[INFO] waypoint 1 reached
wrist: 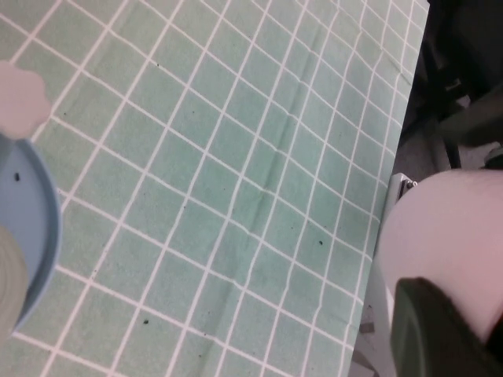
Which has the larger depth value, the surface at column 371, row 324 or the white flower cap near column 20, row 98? The surface at column 371, row 324
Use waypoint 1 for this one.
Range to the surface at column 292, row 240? ~0.439 metres
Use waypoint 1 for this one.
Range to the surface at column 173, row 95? ~0.406 metres
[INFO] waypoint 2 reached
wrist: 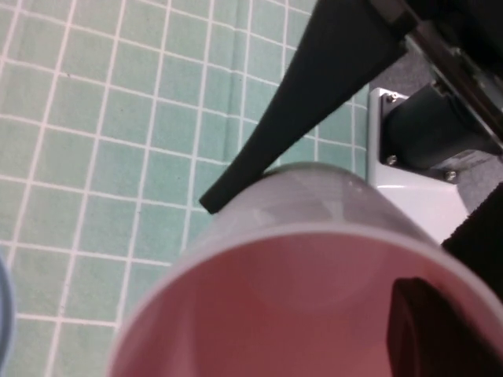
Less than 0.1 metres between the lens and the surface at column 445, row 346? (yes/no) Yes
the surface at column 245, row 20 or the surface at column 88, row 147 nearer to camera The surface at column 88, row 147
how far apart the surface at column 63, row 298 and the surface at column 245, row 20 ~0.301 metres
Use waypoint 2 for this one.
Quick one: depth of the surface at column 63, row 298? ~0.333 metres
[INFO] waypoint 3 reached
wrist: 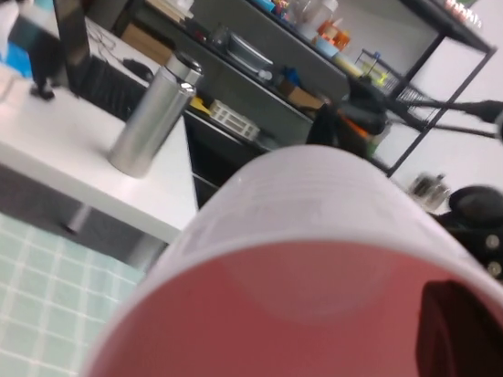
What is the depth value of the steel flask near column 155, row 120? ~1.005 metres
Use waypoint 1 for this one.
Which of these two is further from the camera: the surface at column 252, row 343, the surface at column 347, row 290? The surface at column 347, row 290
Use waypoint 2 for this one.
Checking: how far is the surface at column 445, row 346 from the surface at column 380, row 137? ~0.407 metres
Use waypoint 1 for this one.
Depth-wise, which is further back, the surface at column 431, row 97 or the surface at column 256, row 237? The surface at column 431, row 97
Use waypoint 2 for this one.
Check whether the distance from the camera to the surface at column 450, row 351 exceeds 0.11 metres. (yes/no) No
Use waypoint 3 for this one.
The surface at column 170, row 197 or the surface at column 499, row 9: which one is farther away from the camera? The surface at column 499, row 9
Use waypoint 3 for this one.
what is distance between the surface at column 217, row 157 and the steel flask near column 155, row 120 ~1.741 metres
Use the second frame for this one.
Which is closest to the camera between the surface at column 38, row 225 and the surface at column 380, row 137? The surface at column 38, row 225
